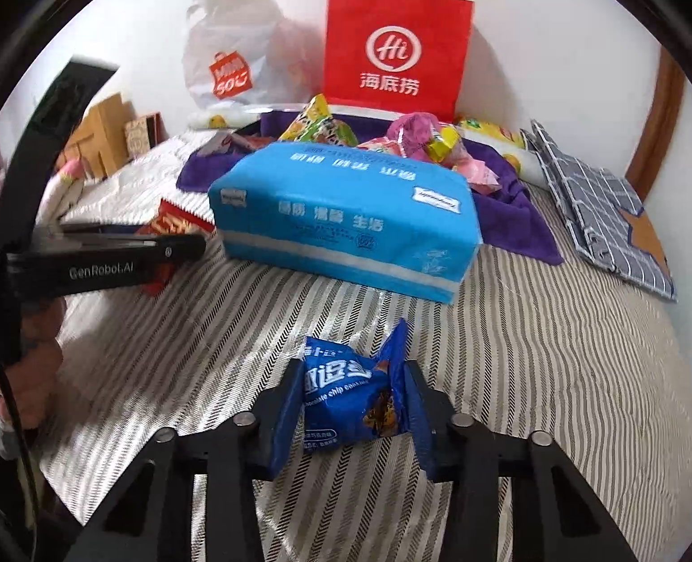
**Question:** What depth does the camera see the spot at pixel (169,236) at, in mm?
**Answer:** Around 144 mm.

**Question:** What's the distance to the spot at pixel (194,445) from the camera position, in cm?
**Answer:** Around 6.3 cm.

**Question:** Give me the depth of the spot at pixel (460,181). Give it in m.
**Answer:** Around 0.164 m.

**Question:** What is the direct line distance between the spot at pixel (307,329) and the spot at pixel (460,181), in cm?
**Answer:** Around 13.5 cm.

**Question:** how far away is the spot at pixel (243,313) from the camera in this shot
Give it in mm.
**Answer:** Around 151 mm.

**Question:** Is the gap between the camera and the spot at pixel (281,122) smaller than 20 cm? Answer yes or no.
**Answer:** No.

